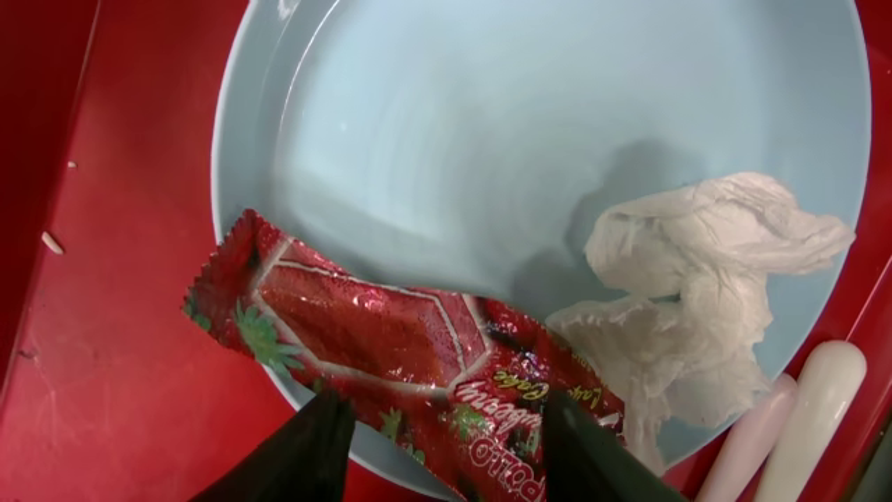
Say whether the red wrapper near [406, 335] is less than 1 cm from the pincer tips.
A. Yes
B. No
B

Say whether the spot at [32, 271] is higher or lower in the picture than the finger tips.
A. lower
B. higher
B

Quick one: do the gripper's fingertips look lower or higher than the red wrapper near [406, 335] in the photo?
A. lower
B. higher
A

